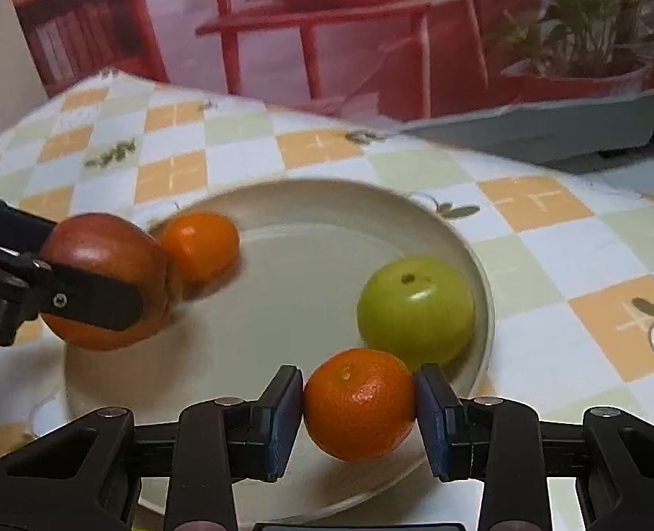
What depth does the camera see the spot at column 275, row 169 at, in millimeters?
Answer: I'd estimate 367 mm.
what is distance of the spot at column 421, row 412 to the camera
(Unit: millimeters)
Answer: That's 126 mm.
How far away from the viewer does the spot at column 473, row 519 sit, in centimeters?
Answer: It's 17.8 cm away.
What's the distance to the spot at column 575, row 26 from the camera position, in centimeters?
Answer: Roughly 83.7 cm from the viewpoint.
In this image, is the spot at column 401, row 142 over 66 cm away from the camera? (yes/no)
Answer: No.
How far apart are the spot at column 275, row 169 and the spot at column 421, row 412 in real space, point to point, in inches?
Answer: 10.5 in
